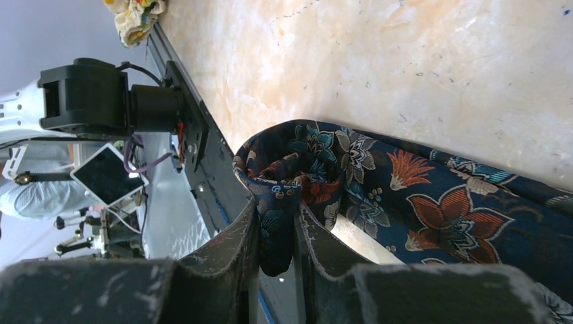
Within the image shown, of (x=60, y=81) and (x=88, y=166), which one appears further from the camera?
(x=88, y=166)

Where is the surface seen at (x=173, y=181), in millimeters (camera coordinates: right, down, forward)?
(-188, 30, 482)

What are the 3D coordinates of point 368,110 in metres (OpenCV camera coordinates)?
(0.042, -0.028, 0.151)

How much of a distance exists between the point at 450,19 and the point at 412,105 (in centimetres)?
3.6

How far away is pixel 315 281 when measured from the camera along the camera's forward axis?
0.065 metres

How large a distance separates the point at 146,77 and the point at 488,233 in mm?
650

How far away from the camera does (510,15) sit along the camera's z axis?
99 mm

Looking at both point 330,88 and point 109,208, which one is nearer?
point 330,88

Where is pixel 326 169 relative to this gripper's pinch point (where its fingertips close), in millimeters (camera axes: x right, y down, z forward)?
(25, -17, 8)

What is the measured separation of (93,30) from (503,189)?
2.295 ft

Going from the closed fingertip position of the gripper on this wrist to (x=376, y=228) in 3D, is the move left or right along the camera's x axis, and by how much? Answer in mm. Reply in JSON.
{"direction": "right", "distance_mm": 47}

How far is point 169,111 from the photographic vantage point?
0.381 meters

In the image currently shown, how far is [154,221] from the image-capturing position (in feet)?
2.072

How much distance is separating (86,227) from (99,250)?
0.806 ft

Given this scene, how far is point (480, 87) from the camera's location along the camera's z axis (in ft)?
0.353

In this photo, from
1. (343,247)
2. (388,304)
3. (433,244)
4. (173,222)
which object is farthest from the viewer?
(173,222)

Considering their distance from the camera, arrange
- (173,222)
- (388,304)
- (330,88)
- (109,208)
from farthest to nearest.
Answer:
(109,208)
(173,222)
(330,88)
(388,304)

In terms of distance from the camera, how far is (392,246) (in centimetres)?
13.3

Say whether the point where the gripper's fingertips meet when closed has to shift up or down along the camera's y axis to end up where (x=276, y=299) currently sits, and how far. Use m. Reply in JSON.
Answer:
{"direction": "down", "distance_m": 0.088}

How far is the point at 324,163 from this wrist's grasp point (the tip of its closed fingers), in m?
0.033

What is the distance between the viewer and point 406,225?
0.124m

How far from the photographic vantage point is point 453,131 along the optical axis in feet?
0.383

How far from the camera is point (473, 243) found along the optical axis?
0.328 ft

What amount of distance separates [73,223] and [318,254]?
11.440 ft

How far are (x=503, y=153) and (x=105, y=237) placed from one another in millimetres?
3197

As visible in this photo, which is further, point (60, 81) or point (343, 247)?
point (60, 81)

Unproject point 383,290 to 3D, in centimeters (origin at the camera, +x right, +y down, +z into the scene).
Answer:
(1.1, 1.4, 3.2)
